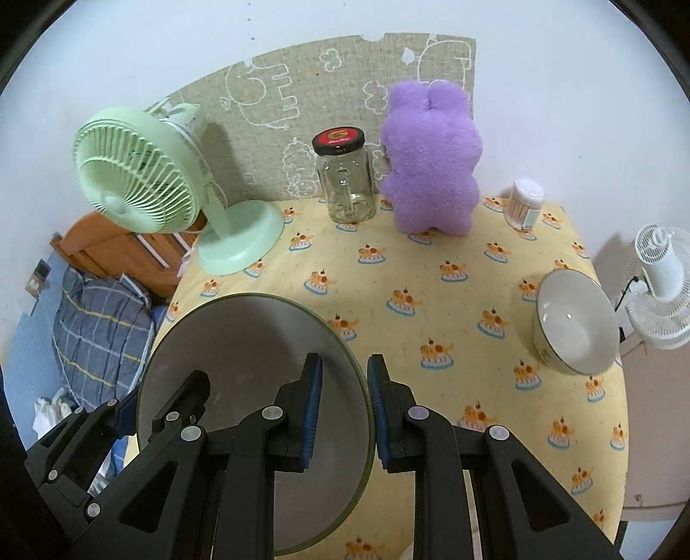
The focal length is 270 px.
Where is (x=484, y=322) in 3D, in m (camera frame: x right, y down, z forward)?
(0.169, 0.033, 0.285)

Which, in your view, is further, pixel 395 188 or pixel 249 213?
pixel 249 213

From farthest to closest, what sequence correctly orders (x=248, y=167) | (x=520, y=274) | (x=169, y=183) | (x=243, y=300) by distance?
(x=248, y=167), (x=520, y=274), (x=169, y=183), (x=243, y=300)

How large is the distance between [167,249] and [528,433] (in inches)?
33.20

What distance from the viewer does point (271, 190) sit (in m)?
0.473

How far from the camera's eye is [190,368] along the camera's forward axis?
0.128m

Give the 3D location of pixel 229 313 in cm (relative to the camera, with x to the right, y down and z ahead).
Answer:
(-5.9, 1.0, 13.0)

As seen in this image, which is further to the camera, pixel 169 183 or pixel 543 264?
pixel 543 264

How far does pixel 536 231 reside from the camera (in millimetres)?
344

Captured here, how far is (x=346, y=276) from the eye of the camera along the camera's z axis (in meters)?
0.356

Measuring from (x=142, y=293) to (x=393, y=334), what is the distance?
0.921 meters

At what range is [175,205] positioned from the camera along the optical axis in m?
0.250

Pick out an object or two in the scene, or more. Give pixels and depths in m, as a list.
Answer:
- beige elephant-pattern panel [276,112]: 0.335 m

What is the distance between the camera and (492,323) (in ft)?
0.927

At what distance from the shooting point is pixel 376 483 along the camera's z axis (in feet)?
0.702

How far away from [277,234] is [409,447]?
40.2 centimetres

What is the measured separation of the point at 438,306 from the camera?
308 mm

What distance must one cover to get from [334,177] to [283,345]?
0.274m
